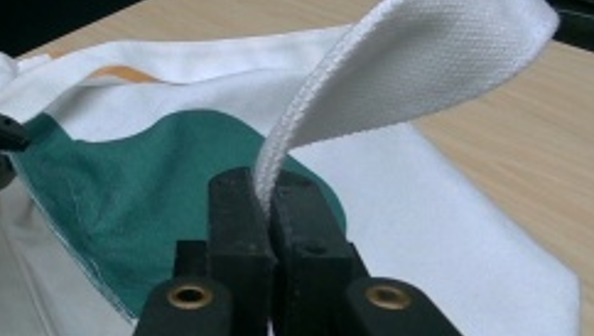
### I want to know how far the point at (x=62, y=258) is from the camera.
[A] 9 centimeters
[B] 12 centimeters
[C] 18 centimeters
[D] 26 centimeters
D

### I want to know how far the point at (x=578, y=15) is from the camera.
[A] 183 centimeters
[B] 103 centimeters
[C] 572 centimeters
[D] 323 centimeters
A

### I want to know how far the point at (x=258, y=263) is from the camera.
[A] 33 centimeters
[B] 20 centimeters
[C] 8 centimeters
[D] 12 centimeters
C

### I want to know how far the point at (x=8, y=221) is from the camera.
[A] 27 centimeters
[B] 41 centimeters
A

